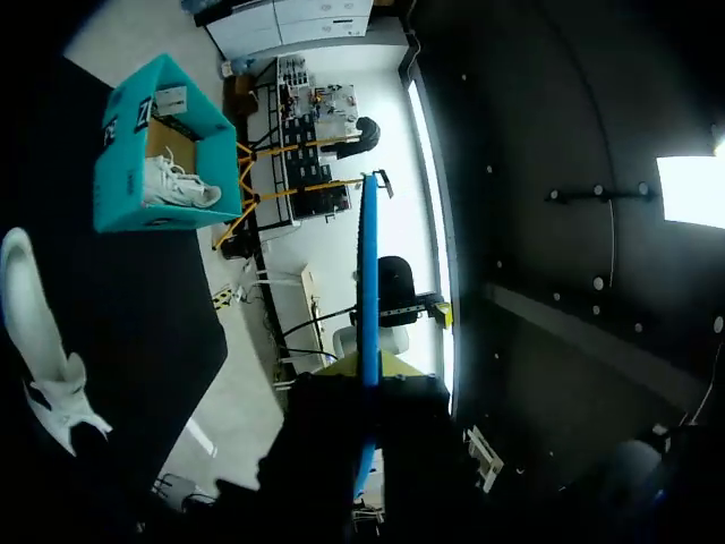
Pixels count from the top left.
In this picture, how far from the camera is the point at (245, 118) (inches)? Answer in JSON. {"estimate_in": 103.7}
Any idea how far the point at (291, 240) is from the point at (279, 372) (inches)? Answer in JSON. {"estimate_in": 72.8}
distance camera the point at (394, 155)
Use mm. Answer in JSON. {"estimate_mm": 3070}
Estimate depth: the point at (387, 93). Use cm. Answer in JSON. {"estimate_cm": 293.9}
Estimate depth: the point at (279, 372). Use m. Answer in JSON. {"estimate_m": 2.936}
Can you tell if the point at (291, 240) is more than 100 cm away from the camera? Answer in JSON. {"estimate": true}
